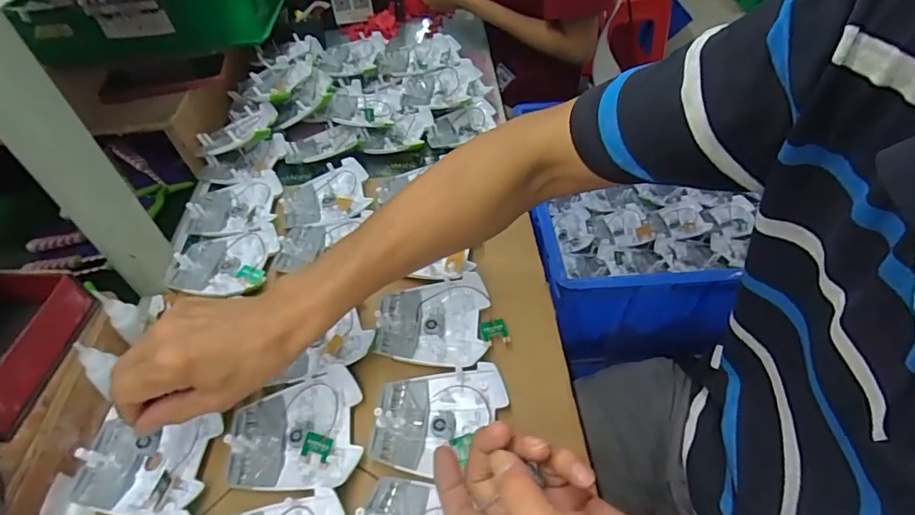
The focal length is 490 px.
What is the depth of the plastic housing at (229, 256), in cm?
54.7
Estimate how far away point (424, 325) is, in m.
0.47
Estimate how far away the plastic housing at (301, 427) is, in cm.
41.1
